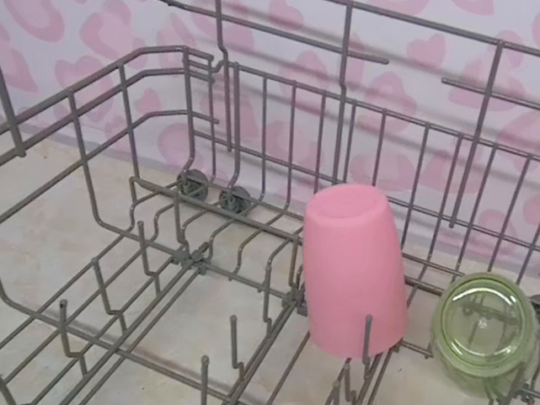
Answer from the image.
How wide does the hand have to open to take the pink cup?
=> about 3 in
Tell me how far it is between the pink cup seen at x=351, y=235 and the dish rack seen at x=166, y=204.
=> about 12 in
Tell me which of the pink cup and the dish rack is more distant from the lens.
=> the dish rack
